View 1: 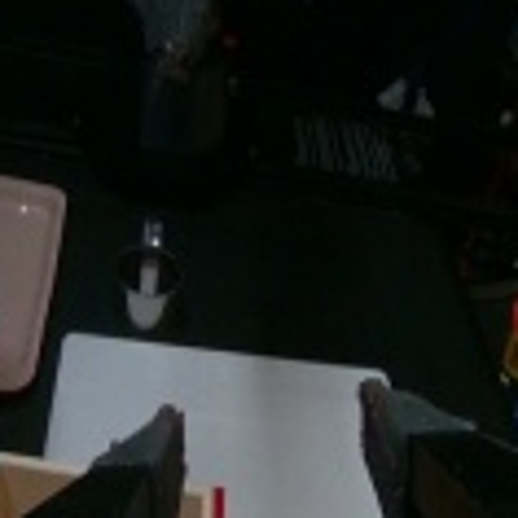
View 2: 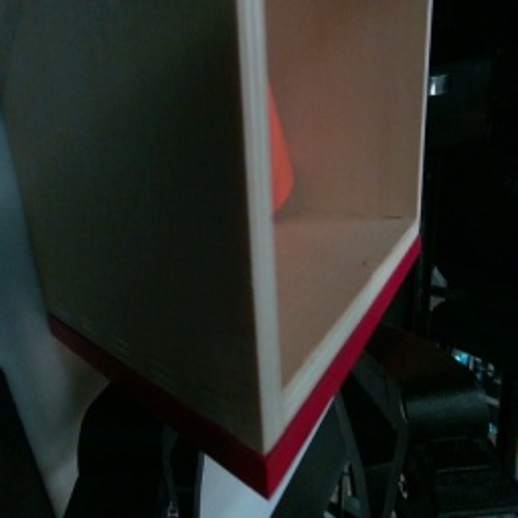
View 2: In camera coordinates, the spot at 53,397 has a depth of 11 centimeters.
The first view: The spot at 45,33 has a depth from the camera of 77 centimeters.
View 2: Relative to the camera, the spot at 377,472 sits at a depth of 10 centimeters.
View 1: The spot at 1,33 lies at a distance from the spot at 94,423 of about 44 centimeters.
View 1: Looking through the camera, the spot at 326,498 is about 45 centimeters away.
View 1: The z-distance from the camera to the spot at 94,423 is 46 centimeters.
